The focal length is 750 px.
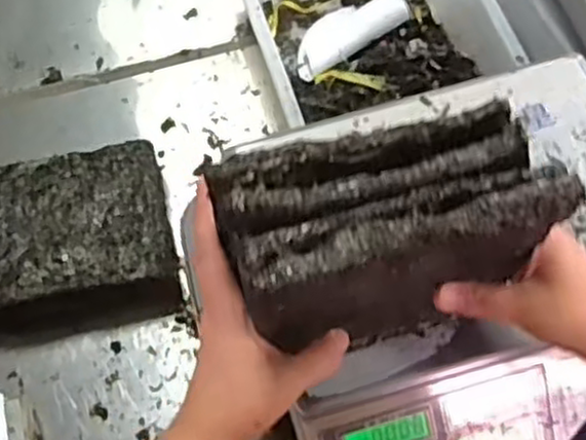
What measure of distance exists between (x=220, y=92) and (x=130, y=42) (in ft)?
0.50

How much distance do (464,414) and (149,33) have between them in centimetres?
68.1

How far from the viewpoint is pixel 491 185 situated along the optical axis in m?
0.39

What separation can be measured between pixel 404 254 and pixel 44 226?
54.2cm

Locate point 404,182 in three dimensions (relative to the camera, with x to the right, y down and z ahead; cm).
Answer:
(5.8, -1.9, 39.0)

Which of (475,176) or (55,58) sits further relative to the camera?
(55,58)

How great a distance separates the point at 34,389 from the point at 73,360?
5.1 centimetres

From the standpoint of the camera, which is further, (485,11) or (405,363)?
(485,11)

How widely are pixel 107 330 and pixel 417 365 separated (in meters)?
0.40

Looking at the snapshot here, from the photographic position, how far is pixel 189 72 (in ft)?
3.21

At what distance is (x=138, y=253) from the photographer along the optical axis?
79.0 centimetres

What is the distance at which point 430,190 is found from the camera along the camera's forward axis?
38.8 cm

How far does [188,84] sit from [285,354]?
60.1cm

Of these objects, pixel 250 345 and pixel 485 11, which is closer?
pixel 250 345

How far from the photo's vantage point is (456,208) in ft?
1.27

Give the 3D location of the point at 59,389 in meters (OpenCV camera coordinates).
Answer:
(-0.255, 0.184, 0.801)

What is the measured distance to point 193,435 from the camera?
436mm

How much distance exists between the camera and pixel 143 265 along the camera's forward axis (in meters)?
0.79

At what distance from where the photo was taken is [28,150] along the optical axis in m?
0.93

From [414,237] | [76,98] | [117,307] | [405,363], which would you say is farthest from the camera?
[76,98]

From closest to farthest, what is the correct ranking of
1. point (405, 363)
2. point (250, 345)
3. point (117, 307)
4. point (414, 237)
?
point (414, 237), point (250, 345), point (405, 363), point (117, 307)

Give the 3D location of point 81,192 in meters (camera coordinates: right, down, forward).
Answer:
(-0.236, -0.030, 0.827)

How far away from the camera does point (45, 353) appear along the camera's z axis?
32.35 inches
